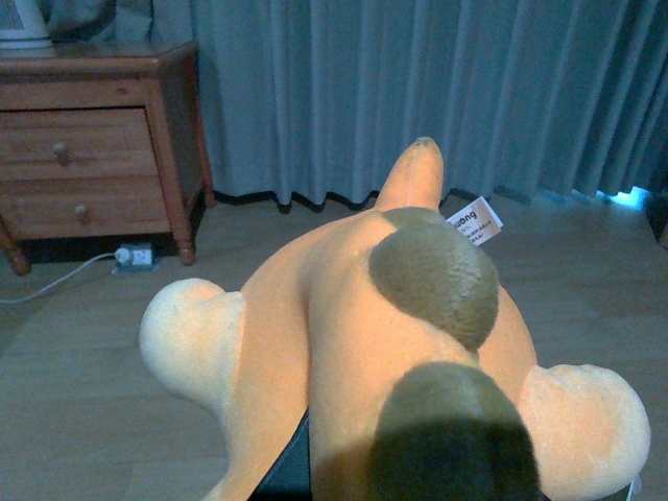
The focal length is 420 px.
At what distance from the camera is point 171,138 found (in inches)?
34.45

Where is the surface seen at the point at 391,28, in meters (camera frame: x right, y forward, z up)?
(0.153, 1.088, 0.596)

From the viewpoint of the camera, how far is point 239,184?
1301 millimetres

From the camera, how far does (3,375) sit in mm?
780

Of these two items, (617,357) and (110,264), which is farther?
(110,264)

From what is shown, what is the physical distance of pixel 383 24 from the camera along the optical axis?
1075 mm

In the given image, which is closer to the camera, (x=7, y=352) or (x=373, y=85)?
(x=7, y=352)

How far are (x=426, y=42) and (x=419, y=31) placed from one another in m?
0.04

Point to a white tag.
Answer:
[475,219]

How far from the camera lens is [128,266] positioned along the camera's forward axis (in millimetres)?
1041

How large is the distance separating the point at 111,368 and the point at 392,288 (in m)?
0.88

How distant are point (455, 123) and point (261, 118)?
0.57 meters

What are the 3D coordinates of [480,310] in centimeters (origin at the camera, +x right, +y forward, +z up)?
(2.1, 6.0, -0.8)

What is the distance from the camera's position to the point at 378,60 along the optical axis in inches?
44.18

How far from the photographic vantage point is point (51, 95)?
809 millimetres

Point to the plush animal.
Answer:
(344, 314)

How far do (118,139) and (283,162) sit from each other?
496 mm

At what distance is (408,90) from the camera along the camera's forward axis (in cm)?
115.1
